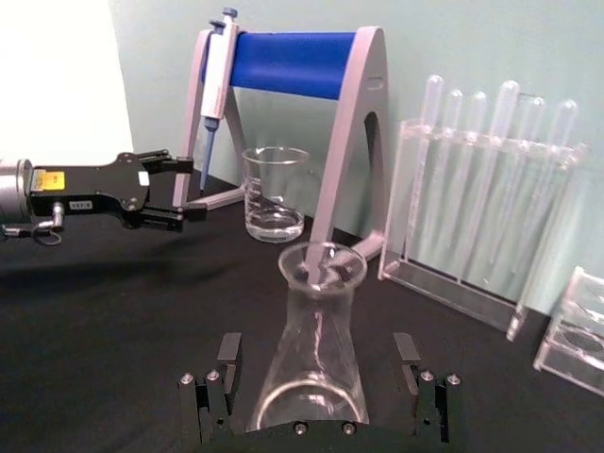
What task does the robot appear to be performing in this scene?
The robot appears to be positioning its gripper to grasp a conical flask.

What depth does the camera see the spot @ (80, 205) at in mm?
331mm.

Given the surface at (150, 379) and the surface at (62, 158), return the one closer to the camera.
The surface at (150, 379).

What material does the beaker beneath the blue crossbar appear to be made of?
Clear glass or plastic

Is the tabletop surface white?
No, it is black.

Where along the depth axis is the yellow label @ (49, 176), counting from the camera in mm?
328mm.

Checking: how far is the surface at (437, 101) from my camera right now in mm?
363mm.

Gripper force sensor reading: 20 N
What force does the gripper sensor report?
20 N

